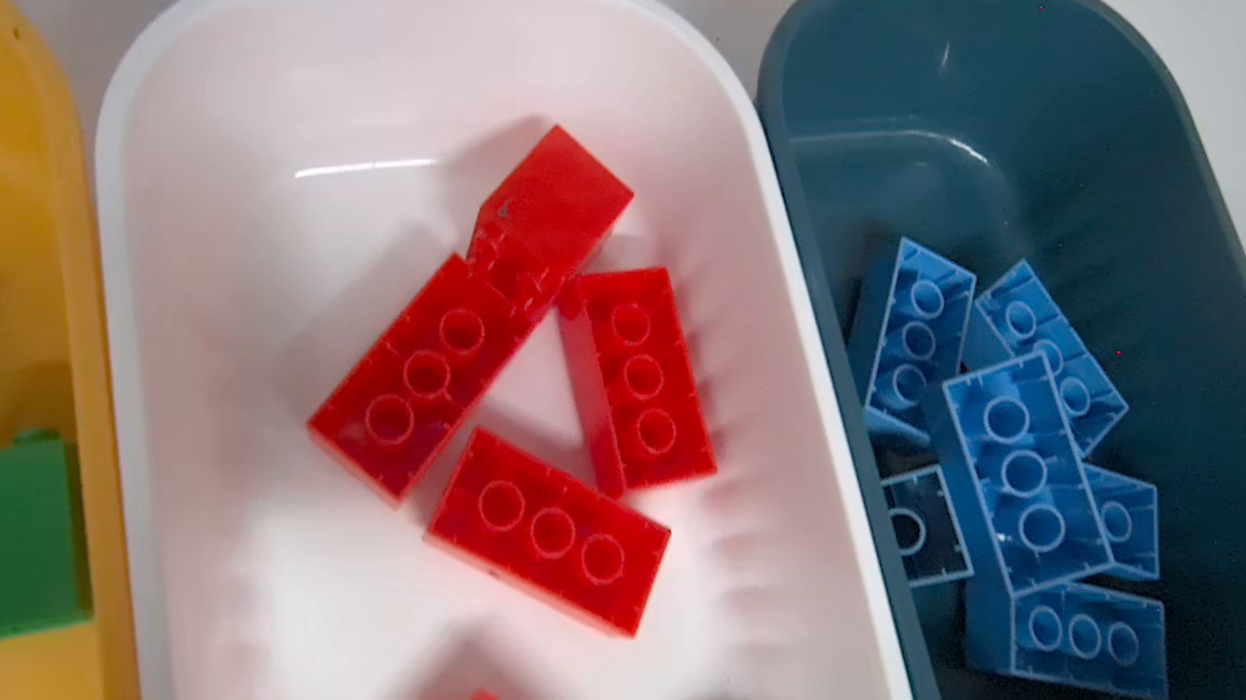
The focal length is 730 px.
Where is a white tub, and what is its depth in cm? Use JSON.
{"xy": [325, 106], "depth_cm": 20.8}
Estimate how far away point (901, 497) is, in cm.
22.9
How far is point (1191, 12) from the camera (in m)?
0.36
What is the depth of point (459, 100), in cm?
21.9
